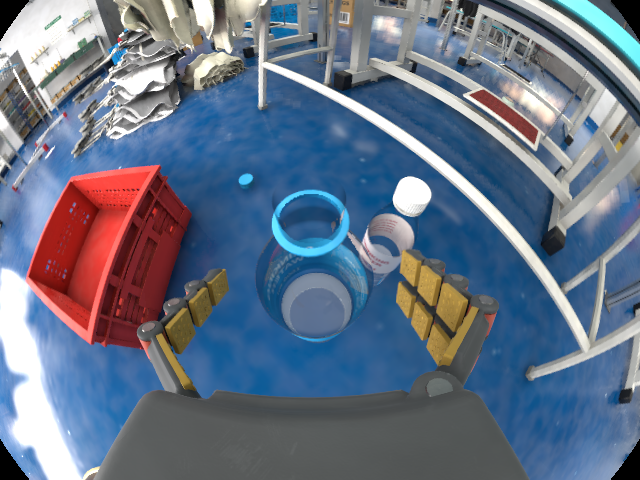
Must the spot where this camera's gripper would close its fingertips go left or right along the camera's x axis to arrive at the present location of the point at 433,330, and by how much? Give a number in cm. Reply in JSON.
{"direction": "right", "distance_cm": 6.9}

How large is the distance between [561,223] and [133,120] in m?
1.608

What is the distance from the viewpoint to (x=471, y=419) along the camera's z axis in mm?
30

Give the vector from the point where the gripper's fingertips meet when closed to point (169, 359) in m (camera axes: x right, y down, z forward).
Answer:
(-0.055, 0.018, -0.098)

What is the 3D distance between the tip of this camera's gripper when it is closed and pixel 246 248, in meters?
0.293

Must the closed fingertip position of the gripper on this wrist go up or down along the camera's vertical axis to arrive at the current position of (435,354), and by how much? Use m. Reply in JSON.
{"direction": "down", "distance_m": 0.034}

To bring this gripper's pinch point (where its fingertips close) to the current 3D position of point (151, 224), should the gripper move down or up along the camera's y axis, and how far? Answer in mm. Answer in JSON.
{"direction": "up", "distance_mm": 57}

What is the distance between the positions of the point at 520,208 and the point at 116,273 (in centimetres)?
95.1

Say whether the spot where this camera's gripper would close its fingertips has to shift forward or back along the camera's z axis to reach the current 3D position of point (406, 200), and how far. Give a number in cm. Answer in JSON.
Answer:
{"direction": "forward", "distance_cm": 2.7}

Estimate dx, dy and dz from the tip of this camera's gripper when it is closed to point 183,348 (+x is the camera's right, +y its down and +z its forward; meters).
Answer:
(-0.066, 0.027, -0.072)

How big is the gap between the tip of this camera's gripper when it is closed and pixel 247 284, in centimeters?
26.3

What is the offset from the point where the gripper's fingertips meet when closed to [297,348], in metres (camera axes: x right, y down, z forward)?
(-0.032, 0.148, 0.176)

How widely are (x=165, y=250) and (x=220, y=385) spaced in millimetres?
272

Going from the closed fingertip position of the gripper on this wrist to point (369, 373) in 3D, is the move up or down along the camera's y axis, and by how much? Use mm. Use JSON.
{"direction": "down", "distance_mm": 189}

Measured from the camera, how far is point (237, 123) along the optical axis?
0.621 metres

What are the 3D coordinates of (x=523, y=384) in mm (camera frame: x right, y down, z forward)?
(438, 311, 274)

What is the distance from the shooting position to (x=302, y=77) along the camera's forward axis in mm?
418

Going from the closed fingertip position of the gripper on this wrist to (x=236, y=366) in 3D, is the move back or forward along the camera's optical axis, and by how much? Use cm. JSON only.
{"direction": "forward", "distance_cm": 15.7}

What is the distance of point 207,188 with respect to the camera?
49.7cm

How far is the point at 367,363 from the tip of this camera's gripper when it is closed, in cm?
25.2
